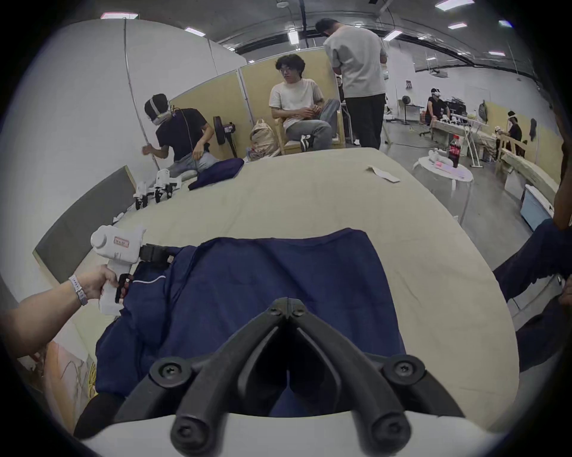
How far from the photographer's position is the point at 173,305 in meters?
0.25

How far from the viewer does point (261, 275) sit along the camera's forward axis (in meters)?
0.27

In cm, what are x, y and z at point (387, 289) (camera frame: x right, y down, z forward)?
(14.1, 8.4, 20.0)

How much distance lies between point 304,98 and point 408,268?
1509 mm

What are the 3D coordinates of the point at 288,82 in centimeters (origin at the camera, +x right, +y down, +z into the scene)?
(2.5, -128.4, 112.2)

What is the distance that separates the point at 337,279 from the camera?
0.784 ft

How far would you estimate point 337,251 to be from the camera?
0.883ft

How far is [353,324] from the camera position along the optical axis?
0.19 meters

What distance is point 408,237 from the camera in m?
0.28

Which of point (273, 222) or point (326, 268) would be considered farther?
point (273, 222)

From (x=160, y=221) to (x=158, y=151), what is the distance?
102.2 centimetres

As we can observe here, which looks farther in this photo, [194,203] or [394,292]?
[194,203]

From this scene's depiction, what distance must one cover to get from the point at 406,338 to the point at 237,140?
212.1 centimetres

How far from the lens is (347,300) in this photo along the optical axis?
0.696 ft

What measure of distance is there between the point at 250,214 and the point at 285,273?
0.25 m

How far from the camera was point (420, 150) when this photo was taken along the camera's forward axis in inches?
81.84

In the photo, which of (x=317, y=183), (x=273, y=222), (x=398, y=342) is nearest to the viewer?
(x=398, y=342)

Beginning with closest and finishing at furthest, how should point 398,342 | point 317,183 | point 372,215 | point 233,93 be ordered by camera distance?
point 398,342
point 372,215
point 317,183
point 233,93

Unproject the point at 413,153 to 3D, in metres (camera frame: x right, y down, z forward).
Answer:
(2.019, -1.199, 2.009)

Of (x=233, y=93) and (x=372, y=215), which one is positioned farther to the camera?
(x=233, y=93)

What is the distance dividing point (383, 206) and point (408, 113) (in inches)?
282.63

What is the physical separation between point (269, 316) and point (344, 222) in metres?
0.32

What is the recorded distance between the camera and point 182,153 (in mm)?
1212
